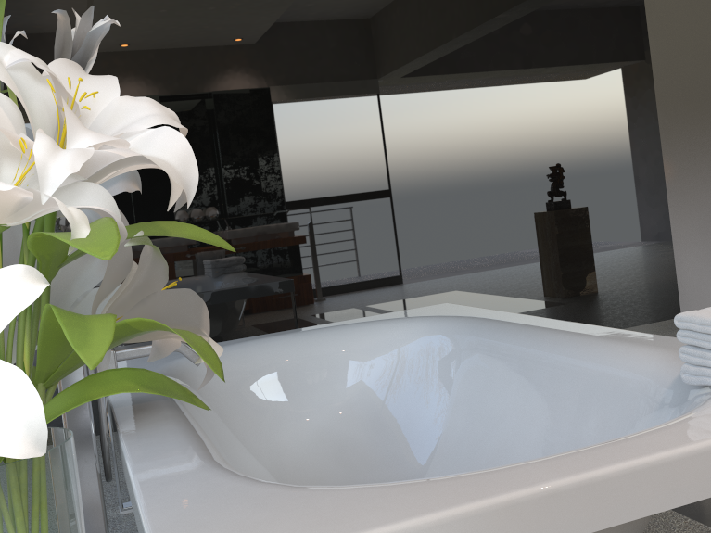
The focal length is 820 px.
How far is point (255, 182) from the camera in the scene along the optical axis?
13.7 feet

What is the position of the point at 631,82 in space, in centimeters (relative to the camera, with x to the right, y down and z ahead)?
(167, -112, 493)

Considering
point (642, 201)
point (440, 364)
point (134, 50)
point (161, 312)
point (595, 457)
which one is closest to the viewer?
point (161, 312)

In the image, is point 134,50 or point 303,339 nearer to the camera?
point 303,339

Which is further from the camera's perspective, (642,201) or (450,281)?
(642,201)

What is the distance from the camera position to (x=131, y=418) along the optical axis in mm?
1911

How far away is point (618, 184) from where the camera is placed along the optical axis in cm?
491

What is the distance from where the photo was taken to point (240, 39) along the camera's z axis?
4130mm

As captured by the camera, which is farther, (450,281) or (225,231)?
(450,281)

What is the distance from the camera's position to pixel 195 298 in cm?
79

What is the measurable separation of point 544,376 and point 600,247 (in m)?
2.81

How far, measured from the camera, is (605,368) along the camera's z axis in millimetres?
2016

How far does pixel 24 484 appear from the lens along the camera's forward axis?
2.36ft

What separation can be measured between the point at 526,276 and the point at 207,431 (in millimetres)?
2671

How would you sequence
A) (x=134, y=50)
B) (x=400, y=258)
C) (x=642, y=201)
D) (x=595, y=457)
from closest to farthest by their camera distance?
(x=595, y=457), (x=134, y=50), (x=400, y=258), (x=642, y=201)

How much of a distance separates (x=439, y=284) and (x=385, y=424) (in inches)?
71.4

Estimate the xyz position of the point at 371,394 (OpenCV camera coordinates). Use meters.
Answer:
(0.05, 0.44, 2.87)

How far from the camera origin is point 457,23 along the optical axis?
14.9 ft

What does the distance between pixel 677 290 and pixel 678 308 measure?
109mm

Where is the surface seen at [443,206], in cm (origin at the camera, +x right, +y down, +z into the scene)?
(49, -33, 453)

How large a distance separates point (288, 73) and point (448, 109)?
92 cm

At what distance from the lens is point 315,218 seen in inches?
169

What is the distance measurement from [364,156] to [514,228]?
38.6 inches
